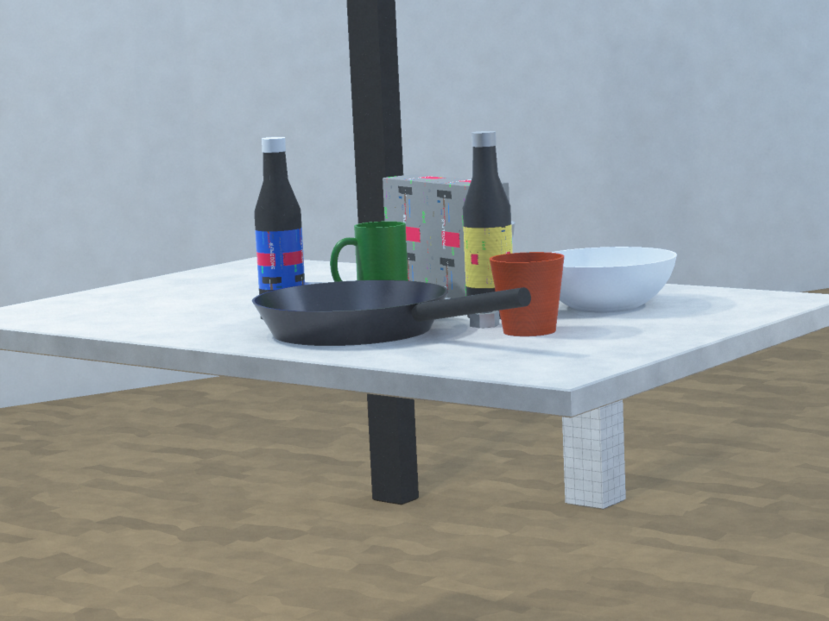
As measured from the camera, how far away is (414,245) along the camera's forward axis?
2670 millimetres

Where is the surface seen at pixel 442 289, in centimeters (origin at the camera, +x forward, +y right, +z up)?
(241.3, 3.5, 2.6)

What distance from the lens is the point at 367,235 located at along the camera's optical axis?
8.350ft

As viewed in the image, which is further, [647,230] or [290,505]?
[647,230]

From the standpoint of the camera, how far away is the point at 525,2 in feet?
20.078

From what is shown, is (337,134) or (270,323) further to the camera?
(337,134)

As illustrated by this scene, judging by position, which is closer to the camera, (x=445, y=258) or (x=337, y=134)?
(x=445, y=258)

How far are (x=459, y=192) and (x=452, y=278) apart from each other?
0.118m

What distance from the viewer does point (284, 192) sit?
8.153 feet

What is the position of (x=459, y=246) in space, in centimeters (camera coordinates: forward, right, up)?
(258.2, 6.0, 8.5)

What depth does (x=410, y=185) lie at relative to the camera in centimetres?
265.8

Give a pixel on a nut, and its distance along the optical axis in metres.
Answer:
[484,319], 2.376 metres

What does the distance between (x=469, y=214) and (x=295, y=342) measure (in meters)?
0.278

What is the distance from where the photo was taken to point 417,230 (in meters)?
2.658

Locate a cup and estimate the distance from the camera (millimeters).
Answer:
(540,286), 2289 millimeters

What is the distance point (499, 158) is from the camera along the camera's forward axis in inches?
241.87

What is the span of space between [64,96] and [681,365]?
357.6 centimetres

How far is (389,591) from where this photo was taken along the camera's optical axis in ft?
11.933

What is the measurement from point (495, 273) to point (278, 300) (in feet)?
0.994
